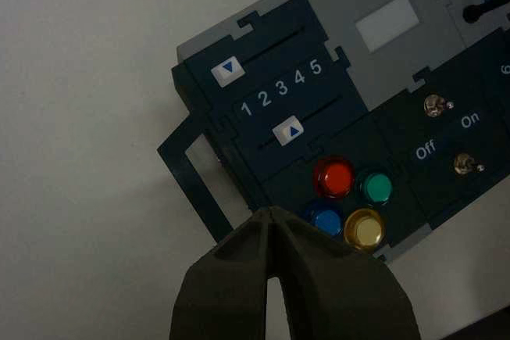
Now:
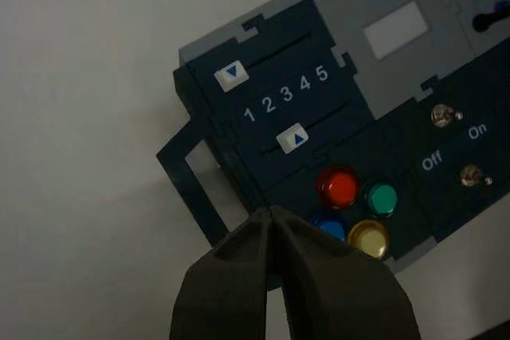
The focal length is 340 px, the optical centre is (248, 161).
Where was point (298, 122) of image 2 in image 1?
[293, 115]
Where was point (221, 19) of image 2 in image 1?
[217, 17]
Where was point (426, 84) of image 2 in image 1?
[418, 75]
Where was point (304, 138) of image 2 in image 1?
[299, 131]
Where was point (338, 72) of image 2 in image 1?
[332, 65]
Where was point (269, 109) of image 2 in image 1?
[265, 103]
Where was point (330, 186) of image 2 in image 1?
[326, 176]
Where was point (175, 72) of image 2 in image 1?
[173, 69]
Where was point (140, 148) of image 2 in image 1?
[142, 146]
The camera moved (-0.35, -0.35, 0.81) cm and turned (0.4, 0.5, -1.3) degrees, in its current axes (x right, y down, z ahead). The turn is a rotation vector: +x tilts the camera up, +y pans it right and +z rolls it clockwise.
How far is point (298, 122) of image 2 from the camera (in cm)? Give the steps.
Match in image 1: (293, 115)
Lens distortion: small
Without the rotation = (293, 115) rotated by (-0.4, -0.5, 1.3) degrees = (291, 118)
Shift in x = 291 − 298 = -7 px, too small to triangulate
Depth ≈ 23.6 cm
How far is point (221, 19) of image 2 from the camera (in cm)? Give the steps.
Match in image 1: (217, 17)
Lens distortion: small
Without the rotation = (217, 17) rotated by (-0.4, -0.5, 1.3) degrees = (217, 19)
Shift in x = 217 − 221 = -4 px, too small to triangulate
Depth ≈ 30.4 cm
